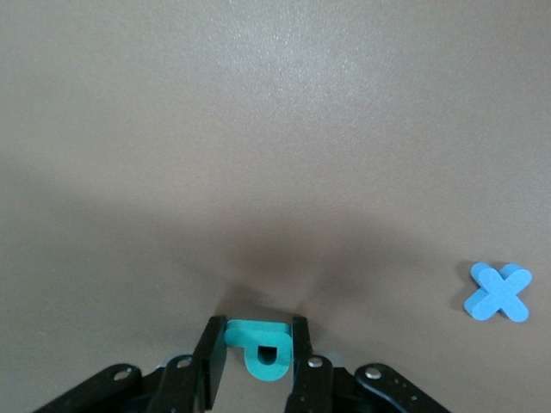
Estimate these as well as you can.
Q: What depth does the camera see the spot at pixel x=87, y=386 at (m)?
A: 0.102 m
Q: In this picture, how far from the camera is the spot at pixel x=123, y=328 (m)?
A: 0.160 m
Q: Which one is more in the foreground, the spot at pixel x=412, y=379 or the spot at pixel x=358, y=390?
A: The spot at pixel x=358, y=390
